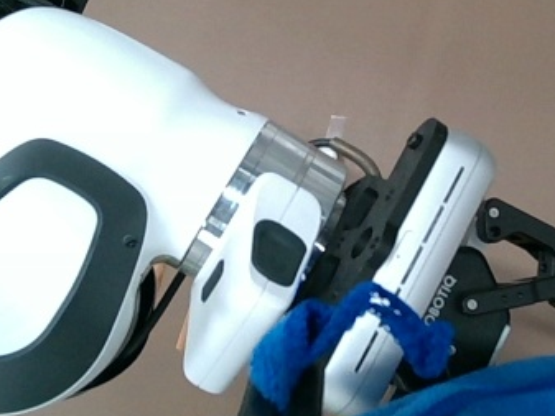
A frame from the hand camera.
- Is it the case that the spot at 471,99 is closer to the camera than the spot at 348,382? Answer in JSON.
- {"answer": false}
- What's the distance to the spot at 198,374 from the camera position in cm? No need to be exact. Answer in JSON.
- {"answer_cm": 29}
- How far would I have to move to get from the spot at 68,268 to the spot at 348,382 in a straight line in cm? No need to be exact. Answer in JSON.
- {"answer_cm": 12}
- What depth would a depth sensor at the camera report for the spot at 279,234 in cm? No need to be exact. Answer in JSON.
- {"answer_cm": 28}
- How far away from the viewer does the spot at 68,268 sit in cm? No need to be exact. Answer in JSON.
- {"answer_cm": 27}
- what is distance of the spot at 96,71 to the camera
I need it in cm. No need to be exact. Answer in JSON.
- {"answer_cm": 29}
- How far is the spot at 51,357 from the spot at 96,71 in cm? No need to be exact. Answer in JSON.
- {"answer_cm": 12}
